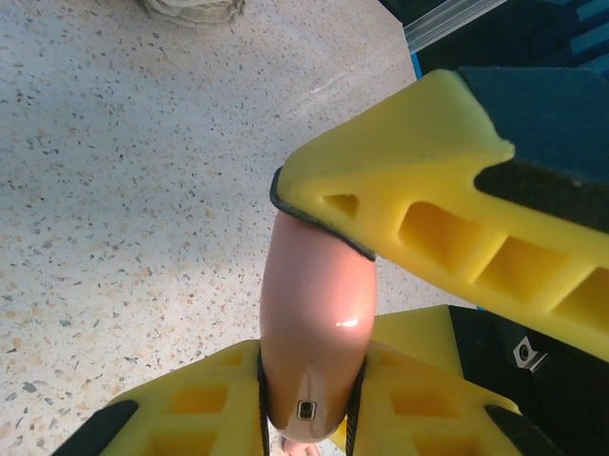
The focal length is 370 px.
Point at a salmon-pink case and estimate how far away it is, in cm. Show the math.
Location: (314, 313)
Edges: (259, 328), (366, 348)
Size in the image = sqrt((366 - 259)**2 + (348 - 328)**2) = 109 px
Physical size ~ 2.0 cm
Depth = focal length * physical size / size in the image = 370 * 2.0 / 109 = 6.8 cm
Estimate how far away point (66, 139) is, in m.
0.18
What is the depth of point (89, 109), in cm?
19.0
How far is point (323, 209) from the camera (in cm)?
6.4
